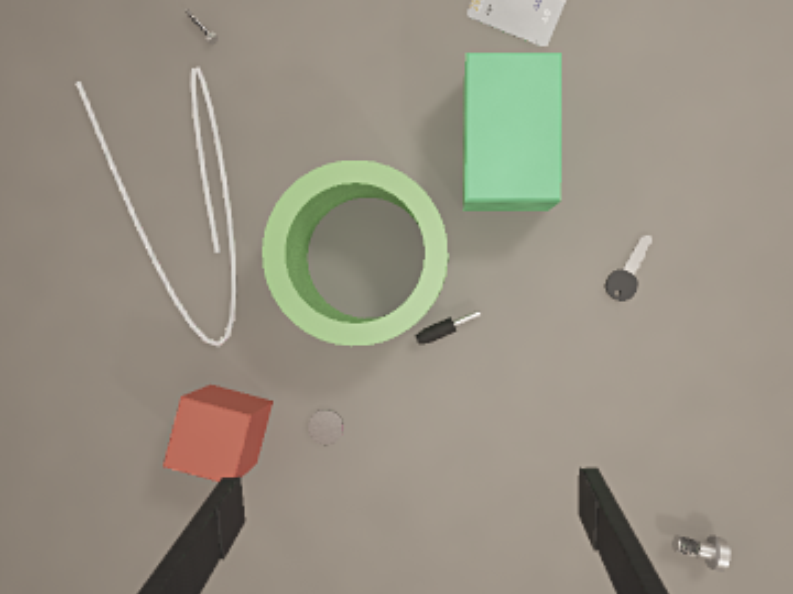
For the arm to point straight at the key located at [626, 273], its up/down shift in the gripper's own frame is three centimetres up.
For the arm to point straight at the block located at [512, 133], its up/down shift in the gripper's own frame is twelve centimetres up.
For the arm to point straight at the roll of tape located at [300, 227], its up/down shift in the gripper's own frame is six centimetres up.
